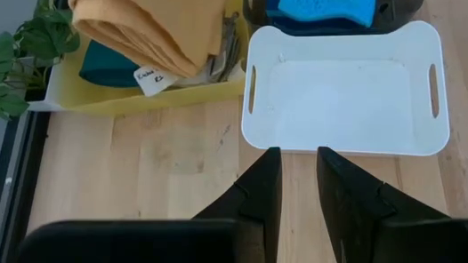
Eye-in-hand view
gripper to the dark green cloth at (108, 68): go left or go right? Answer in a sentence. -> For the dark green cloth at (108, 68), it's left.
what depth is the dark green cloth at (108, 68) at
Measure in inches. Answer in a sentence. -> Its depth is about 13.6 inches.
